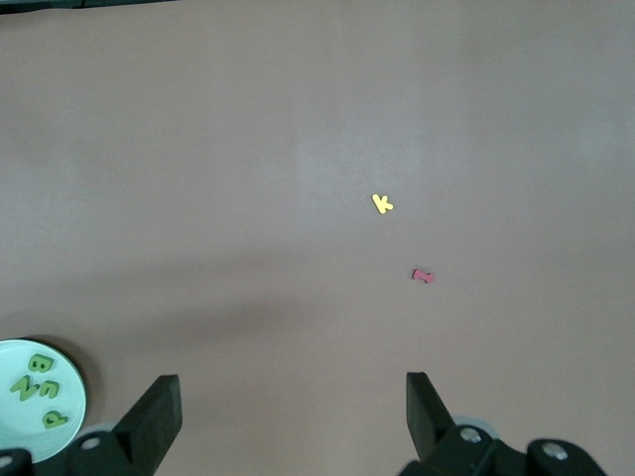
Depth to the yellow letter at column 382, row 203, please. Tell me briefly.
Maybe 62.0 centimetres.

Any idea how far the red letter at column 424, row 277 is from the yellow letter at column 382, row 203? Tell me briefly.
Estimated: 13.9 centimetres.

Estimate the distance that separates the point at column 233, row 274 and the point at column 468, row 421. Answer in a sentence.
It's about 47.8 centimetres.

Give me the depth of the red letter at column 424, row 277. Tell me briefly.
Maybe 63.1 centimetres.

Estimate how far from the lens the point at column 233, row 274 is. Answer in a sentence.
I'd say 61.8 centimetres.

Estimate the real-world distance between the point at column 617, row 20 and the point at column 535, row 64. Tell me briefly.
Looks like 15.1 centimetres.

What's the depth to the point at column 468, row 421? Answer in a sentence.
It's about 66.2 centimetres away.

